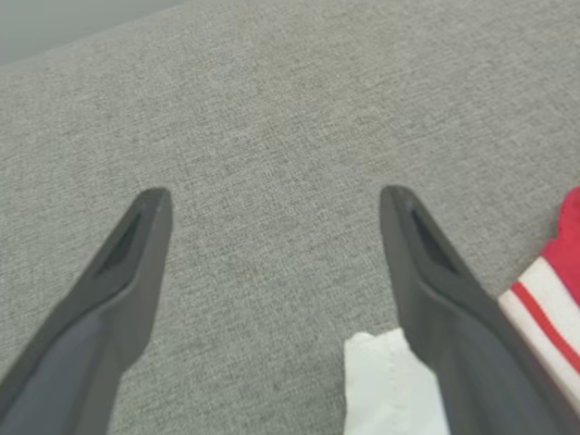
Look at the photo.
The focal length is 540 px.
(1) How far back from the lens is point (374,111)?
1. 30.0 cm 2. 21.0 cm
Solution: 2.
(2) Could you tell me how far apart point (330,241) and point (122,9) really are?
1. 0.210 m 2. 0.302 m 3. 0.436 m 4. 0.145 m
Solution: 3.
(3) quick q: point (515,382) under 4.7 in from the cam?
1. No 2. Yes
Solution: 2.
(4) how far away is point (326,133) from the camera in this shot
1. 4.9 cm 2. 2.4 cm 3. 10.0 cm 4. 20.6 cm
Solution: 4.
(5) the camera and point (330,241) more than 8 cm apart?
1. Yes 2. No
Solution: 1.
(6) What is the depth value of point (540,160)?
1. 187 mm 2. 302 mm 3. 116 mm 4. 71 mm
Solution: 1.
